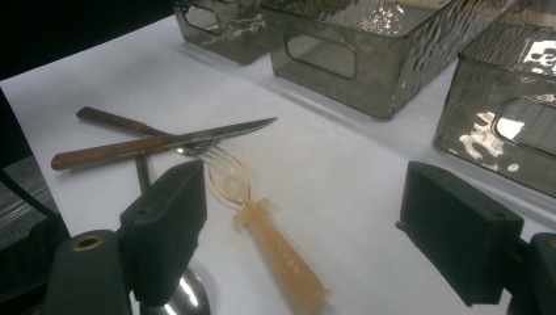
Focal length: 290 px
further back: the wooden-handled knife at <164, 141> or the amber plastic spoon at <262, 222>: The wooden-handled knife.
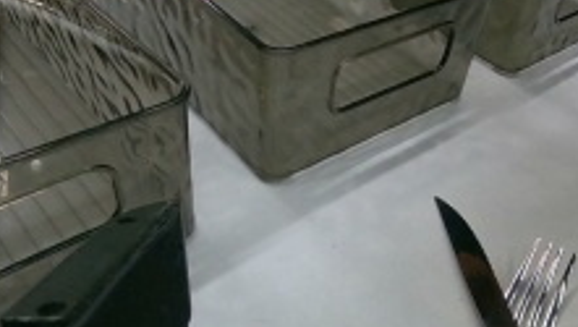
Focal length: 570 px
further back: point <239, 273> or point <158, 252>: Point <239, 273>.
